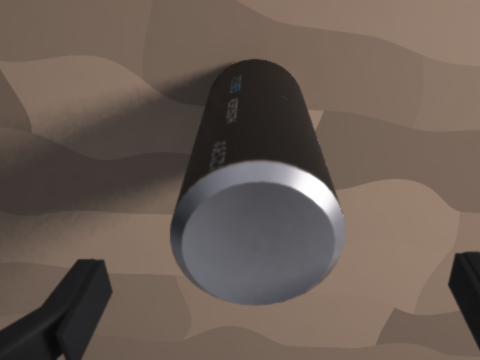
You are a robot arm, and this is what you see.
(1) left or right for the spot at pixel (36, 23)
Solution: left
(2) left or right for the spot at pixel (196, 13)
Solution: left
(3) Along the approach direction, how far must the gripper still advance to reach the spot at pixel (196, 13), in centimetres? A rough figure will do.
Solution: around 14 centimetres
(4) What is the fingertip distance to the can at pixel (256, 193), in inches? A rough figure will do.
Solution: around 1 inch
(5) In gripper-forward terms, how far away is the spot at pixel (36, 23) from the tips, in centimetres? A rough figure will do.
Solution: around 14 centimetres
